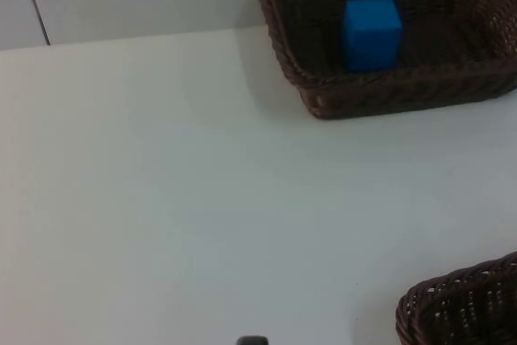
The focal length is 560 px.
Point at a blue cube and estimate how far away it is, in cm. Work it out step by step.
Location: (372, 26)
Edges: (342, 34), (400, 34)
Size in pixels = 400 − 342 = 58 px
Actual size ≈ 5.8 cm
Depth = focal length × actual size ÷ size in pixels = 560 × 5.8 ÷ 58 = 56.0 cm
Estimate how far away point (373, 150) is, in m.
0.568
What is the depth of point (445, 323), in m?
0.425
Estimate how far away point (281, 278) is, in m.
0.481
